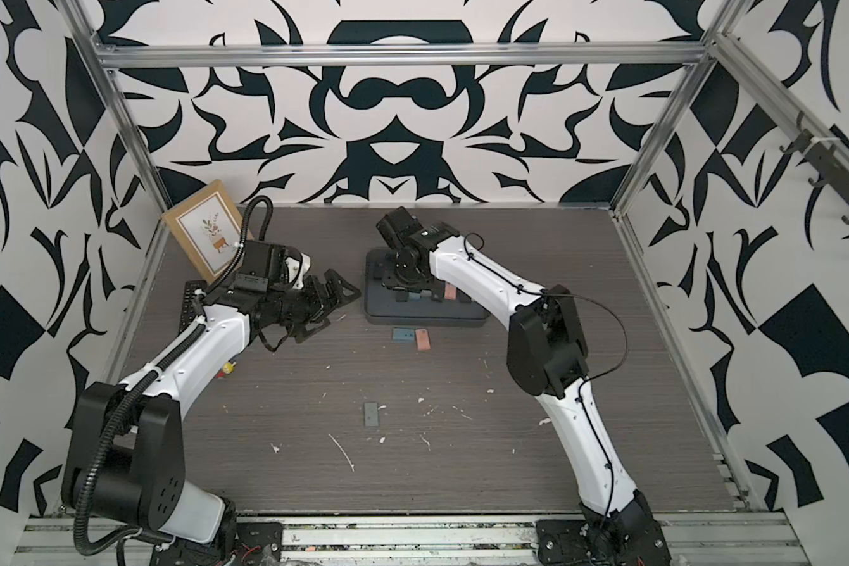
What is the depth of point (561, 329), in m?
0.651
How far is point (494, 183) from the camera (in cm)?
122.5
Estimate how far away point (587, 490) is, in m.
0.675
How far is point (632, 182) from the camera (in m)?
1.185
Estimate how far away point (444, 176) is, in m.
1.218
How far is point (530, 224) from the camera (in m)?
1.237
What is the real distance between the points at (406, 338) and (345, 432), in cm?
22.1
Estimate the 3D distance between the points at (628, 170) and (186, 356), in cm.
111.9
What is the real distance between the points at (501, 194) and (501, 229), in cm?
9.8
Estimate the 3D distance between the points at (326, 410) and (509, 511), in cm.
36.0
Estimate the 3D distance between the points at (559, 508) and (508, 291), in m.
0.420
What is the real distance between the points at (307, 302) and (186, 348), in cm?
26.1
